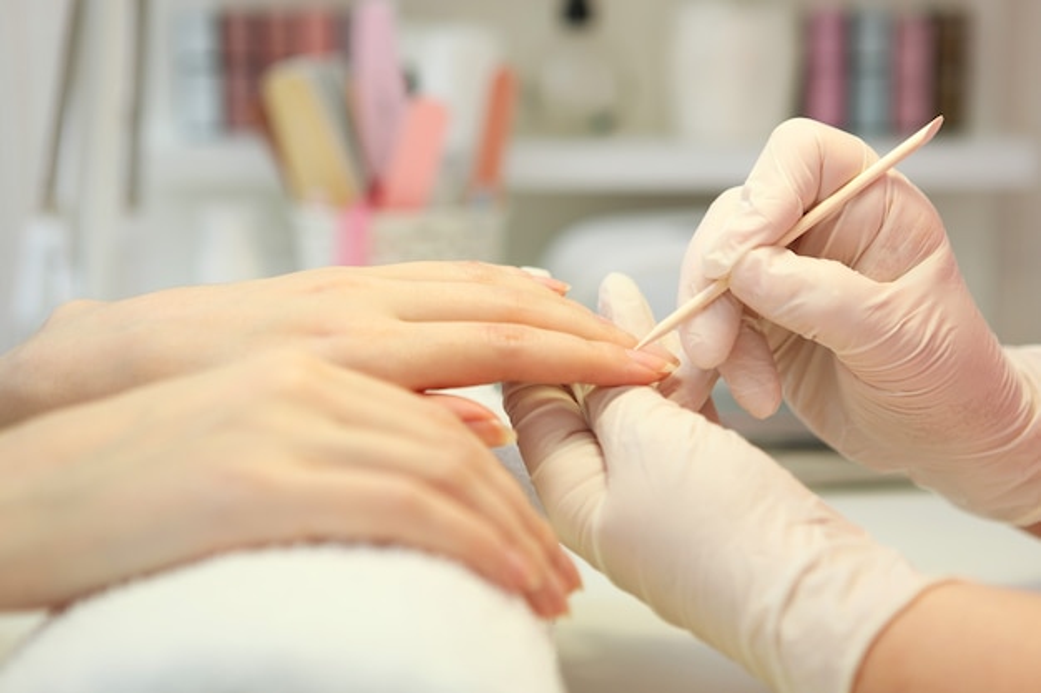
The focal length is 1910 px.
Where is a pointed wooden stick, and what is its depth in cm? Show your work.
Pixel: (800, 226)
Edge pixels: (637, 346), (940, 120)
Size in pixels = √((940 − 637)² + (346 − 120)²) = 378 px
Real size ≈ 11.0 cm
Distance = focal length × real size / size in pixels = 1910 × 11.0 / 378 = 55.6 cm
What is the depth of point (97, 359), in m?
0.542
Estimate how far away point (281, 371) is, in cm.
46.1
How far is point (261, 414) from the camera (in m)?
0.453
